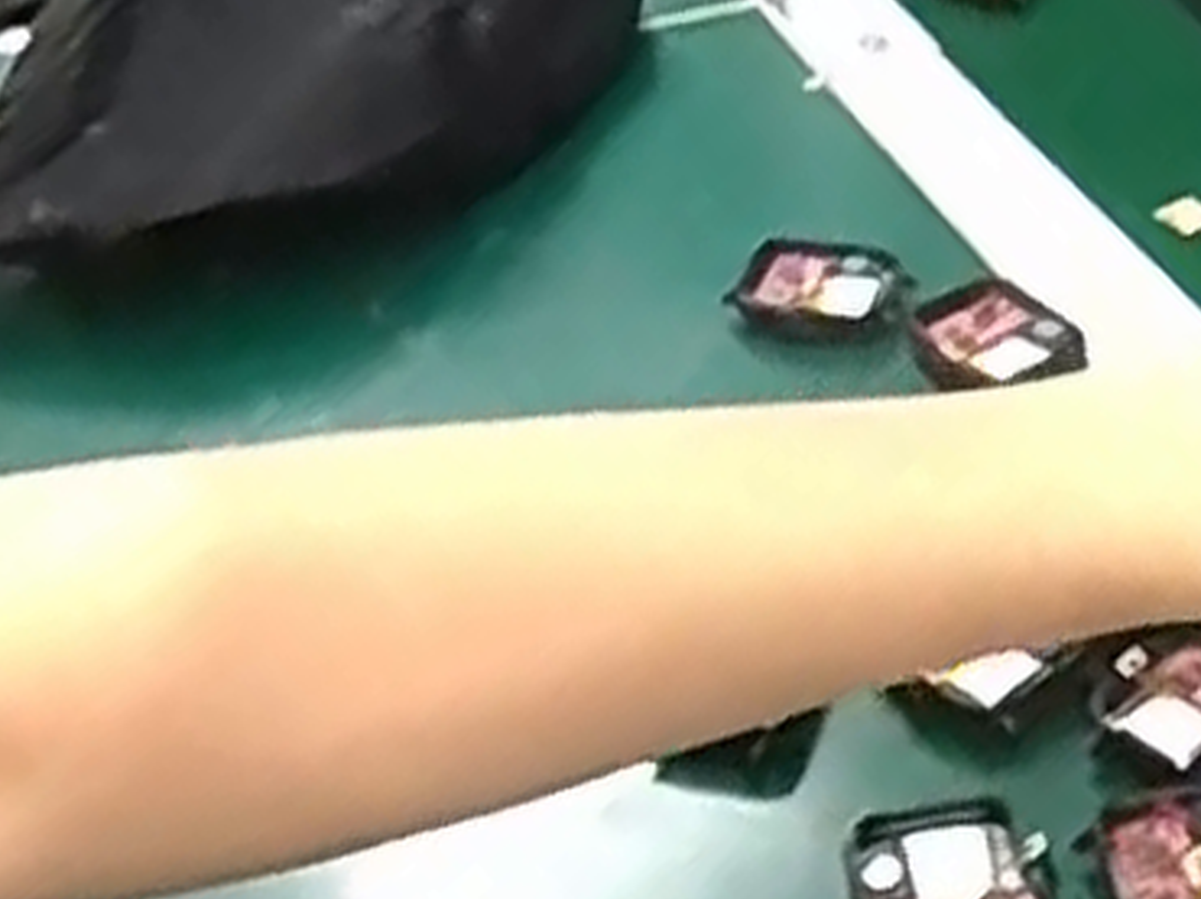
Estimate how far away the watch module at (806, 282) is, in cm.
59.4
